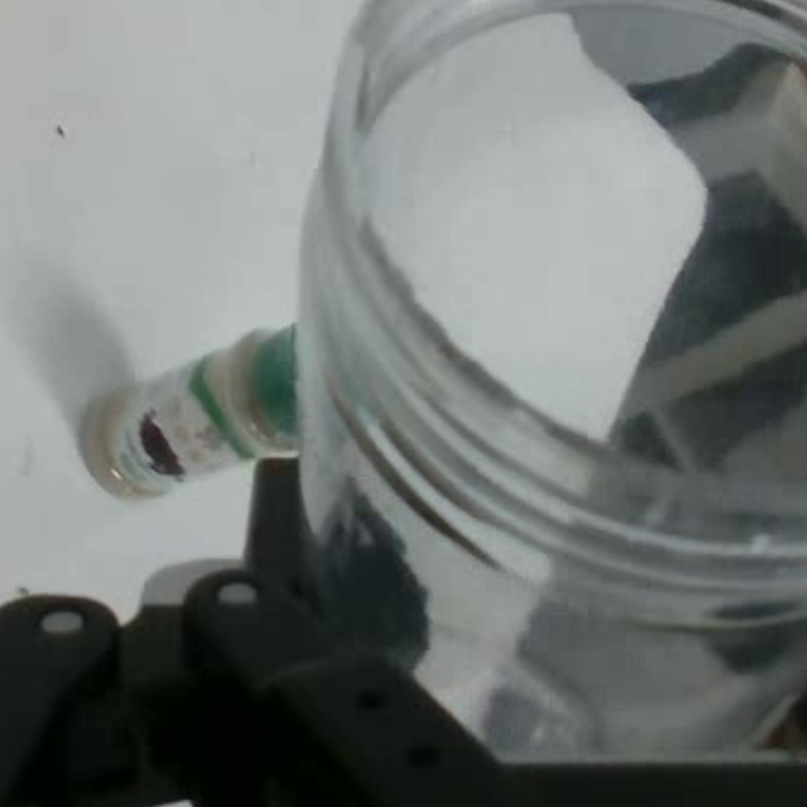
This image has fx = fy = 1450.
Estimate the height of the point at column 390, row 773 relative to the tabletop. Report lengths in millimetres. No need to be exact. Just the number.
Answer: 299
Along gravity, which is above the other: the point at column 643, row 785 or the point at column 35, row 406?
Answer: point at column 643, row 785
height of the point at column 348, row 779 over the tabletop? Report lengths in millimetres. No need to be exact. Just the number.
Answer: 297
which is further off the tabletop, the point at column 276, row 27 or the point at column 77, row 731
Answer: point at column 77, row 731
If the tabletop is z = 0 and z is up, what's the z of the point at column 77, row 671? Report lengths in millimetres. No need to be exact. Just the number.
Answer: 265
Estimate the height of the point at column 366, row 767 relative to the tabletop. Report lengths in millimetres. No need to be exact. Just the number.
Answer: 298
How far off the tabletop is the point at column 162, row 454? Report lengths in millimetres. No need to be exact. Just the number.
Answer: 33
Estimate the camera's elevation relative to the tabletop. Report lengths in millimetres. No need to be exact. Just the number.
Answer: 375
